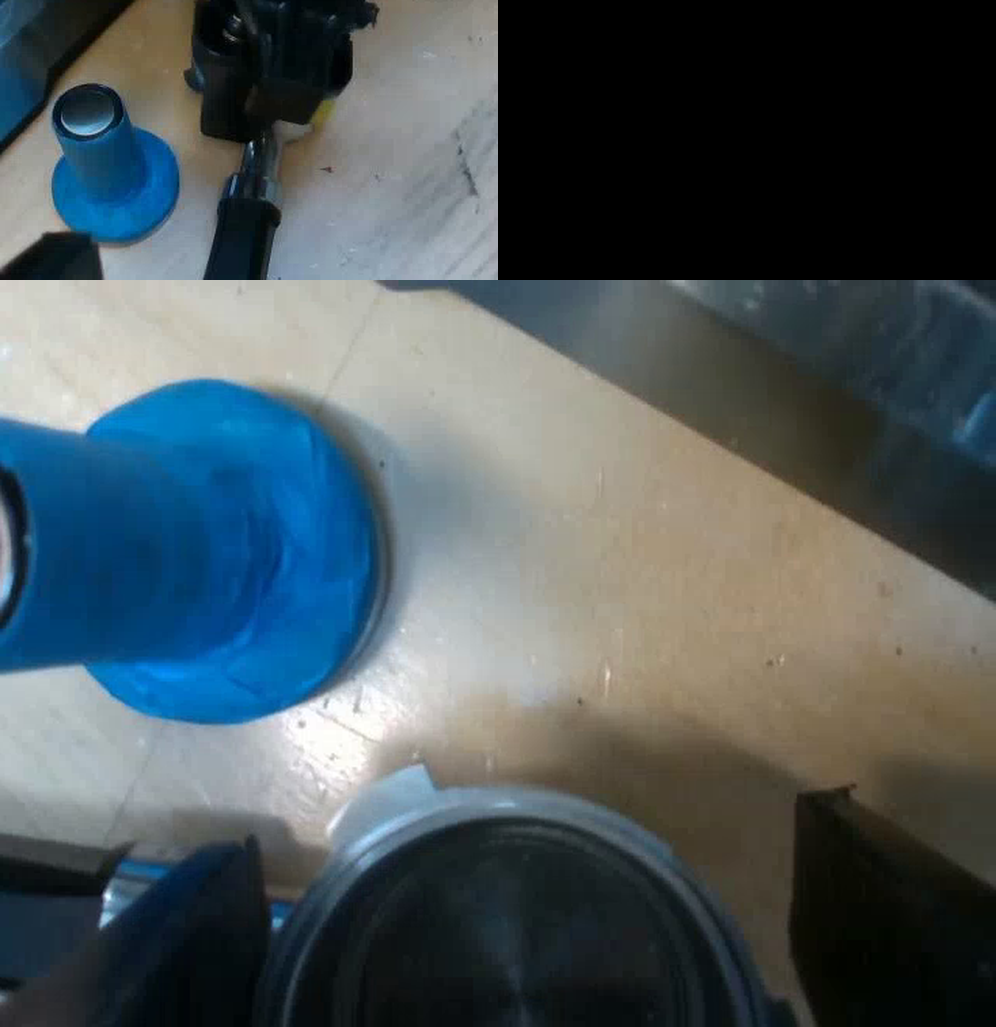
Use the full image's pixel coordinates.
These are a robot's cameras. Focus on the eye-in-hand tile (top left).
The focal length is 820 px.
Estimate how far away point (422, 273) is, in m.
0.339
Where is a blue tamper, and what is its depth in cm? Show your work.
Pixel: (109, 167)
Edges: (57, 162), (179, 164)
Apparent size = √((179 - 57)² + (164 - 162)²) = 122 px
Physical size ≈ 4.8 cm
Distance from the camera = focal length · physical size / apparent size = 820 · 4.8 / 122 = 32.3 cm
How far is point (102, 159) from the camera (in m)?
0.295
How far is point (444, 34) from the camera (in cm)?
39.7
